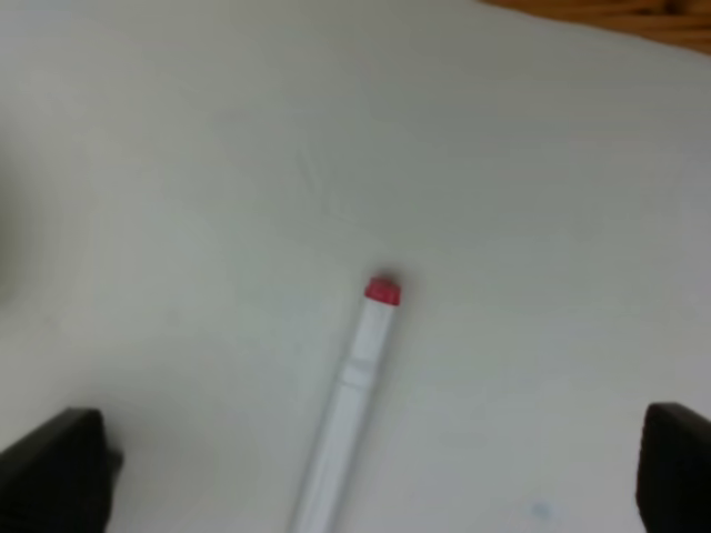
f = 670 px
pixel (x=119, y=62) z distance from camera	23 cm
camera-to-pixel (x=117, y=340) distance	25 cm
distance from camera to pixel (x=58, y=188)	24 cm
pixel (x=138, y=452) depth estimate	26 cm
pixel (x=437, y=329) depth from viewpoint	25 cm
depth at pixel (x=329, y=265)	24 cm
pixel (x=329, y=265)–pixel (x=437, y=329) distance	5 cm
